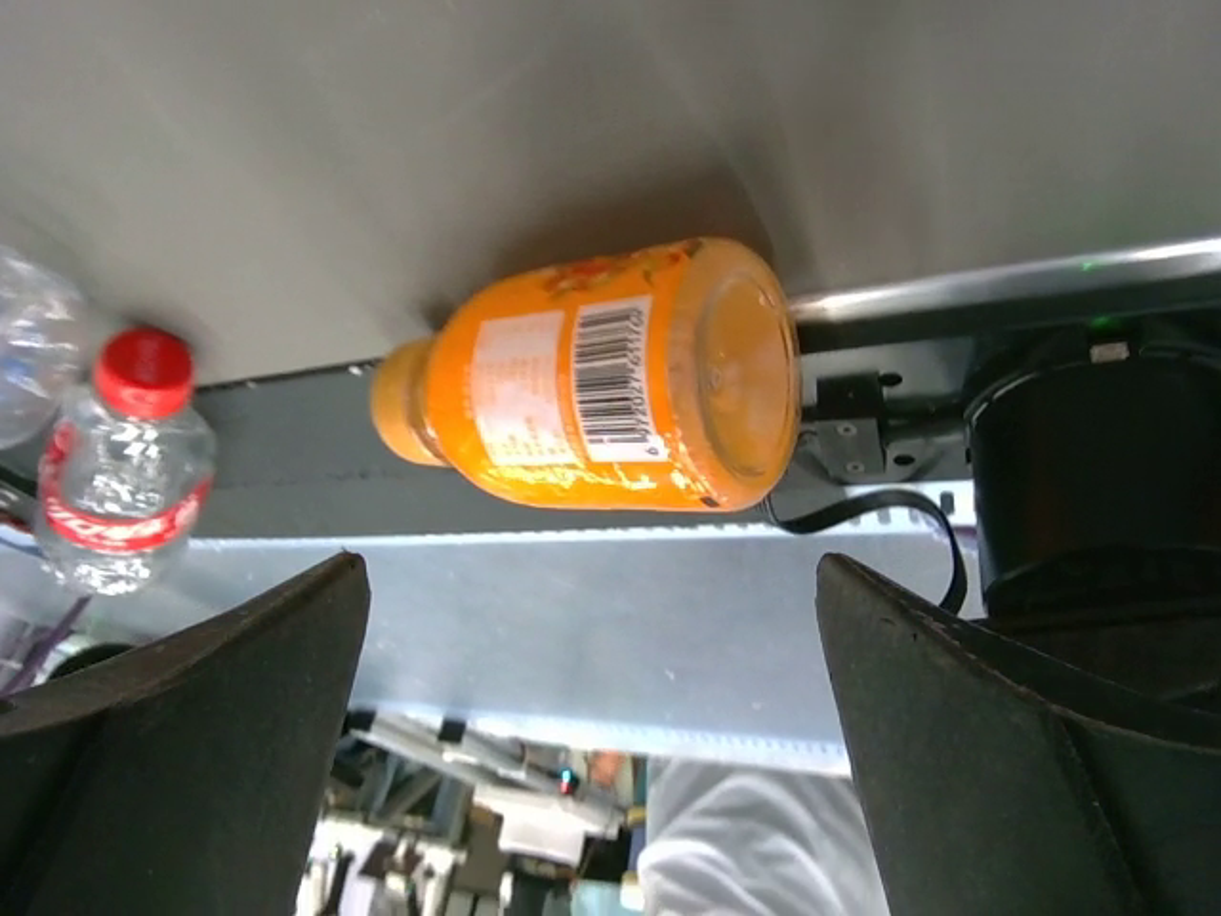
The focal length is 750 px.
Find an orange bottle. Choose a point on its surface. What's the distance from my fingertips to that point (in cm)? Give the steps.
Where the fingertips would meet: pixel (591, 565), depth ~ 14.9 cm
Orange bottle: pixel (630, 380), depth ~ 15.3 cm
Ahead = object depth - fingertip depth = 15.3 - 14.9 = 0.4 cm
Right of the fingertips ~ 0.8 cm
Down from the fingertips ~ -3.7 cm
Straight-line distance = sqrt(ahead**2 + right**2 + down**2) = sqrt(0.4**2 + 0.8**2 + (-3.7)**2) = 3.8 cm
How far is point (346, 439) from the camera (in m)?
0.304
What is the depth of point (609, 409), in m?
0.157
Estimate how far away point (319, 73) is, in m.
0.167
